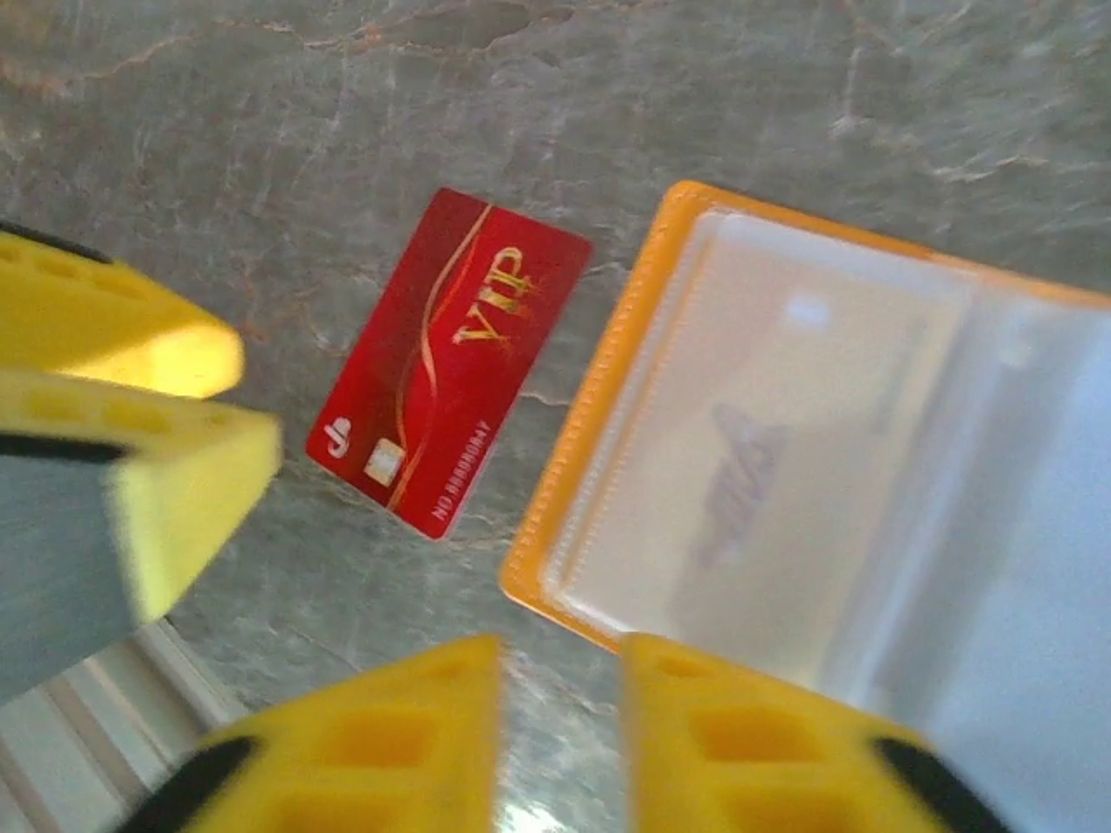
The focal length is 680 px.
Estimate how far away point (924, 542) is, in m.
0.13
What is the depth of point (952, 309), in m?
0.13
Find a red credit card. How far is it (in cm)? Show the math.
Position in the image: (464, 316)
Edges: (370, 497), (516, 215)
Size in pixels = √((516 − 370)² + (497 − 215)²) = 318 px
True size ≈ 8.5 cm
Distance from the camera = focal length × true size / size in pixels = 680 × 8.5 / 318 = 18.2 cm
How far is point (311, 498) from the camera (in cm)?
18.8
